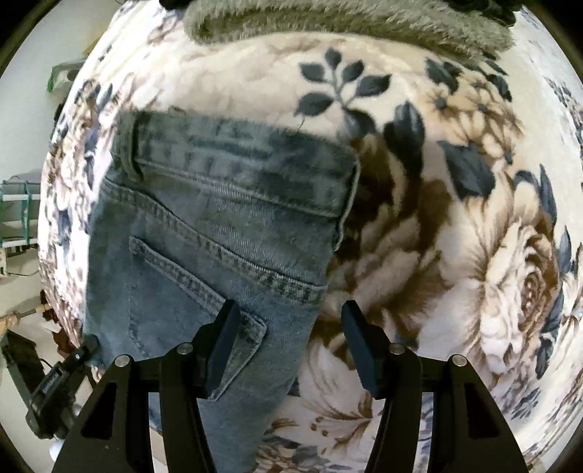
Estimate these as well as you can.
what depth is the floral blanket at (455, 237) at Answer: 13.7 centimetres
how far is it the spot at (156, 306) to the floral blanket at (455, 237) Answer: 27.4 centimetres
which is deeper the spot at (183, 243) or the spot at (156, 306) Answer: the spot at (156, 306)
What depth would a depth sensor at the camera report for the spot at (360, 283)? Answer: 16.6 centimetres
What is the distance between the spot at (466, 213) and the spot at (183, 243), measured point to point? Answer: 22.5 centimetres
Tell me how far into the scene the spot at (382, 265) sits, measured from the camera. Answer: 15.9 centimetres
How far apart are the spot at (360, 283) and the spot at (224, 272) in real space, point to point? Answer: 10.3 centimetres
